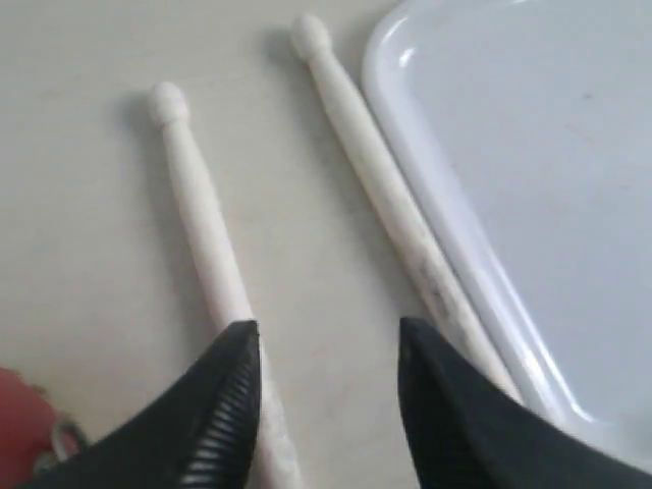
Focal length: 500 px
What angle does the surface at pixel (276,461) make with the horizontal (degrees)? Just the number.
2
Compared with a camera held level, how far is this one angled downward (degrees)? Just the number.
81
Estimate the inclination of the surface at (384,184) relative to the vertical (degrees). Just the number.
81
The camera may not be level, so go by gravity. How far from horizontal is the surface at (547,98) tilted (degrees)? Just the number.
1
